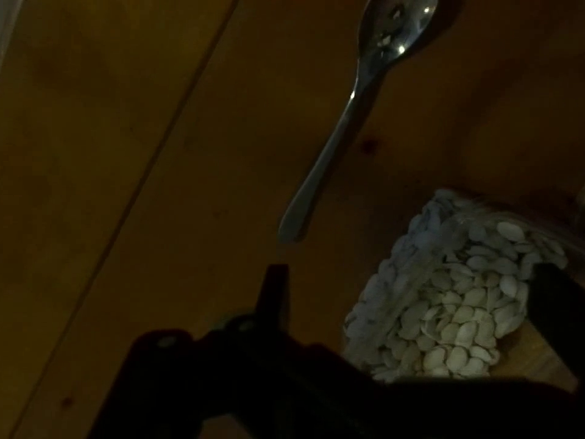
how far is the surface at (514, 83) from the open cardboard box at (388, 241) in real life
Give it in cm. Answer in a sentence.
I can't find the open cardboard box in this picture.
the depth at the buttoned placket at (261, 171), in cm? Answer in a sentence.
I can't answer that: there isn't a buttoned placket in the photo.
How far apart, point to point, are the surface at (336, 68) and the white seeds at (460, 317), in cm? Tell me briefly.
18.7 cm
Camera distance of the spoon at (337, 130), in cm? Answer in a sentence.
It's 26.2 cm away.
